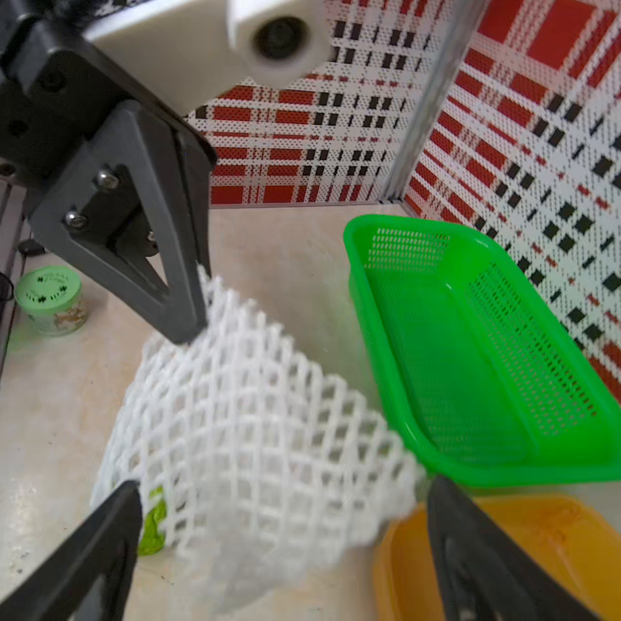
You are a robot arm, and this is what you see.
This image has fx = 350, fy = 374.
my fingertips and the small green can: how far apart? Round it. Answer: Approx. 42 cm.
